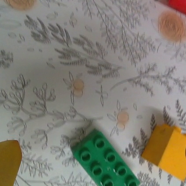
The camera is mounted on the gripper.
Measured along the approach axis, the fingertips are short of the green brick at (105, 165) by 1.5 inches.
According to the wrist camera, the green brick at (105, 165) sits relative to the claw's center line at 2.4 inches down.
